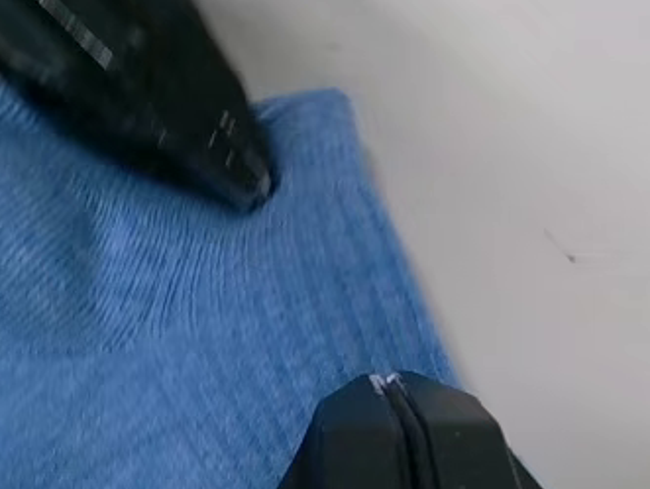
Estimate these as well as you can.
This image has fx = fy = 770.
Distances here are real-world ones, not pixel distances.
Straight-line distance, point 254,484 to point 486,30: 10 centimeters.
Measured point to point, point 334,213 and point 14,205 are 5 centimeters apart.
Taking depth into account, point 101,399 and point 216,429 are 2 centimeters apart.
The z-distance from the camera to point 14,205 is 12 centimeters.
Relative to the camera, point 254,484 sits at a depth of 10 centimeters.
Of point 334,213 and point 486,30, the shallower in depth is point 334,213.
